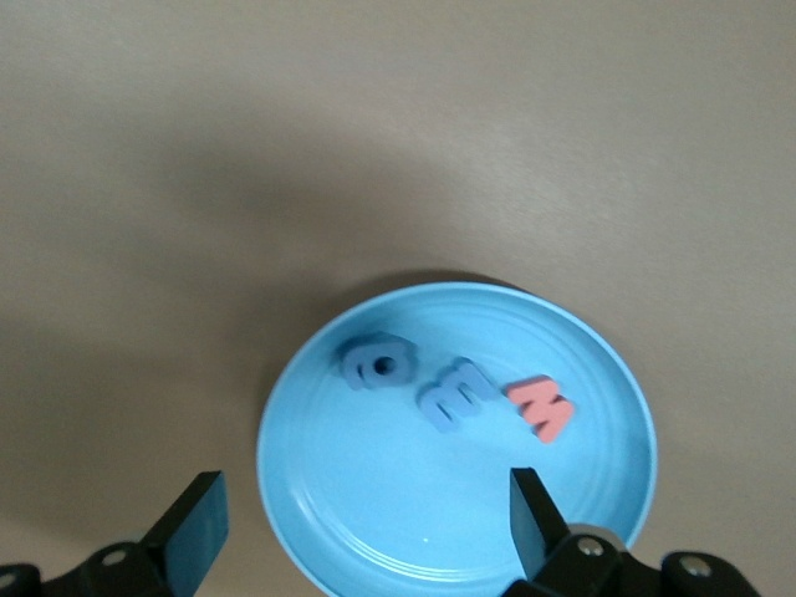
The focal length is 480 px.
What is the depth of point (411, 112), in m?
0.223
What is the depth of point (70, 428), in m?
0.266
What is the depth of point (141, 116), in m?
0.227
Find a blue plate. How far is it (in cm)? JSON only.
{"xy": [374, 521], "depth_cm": 26.7}
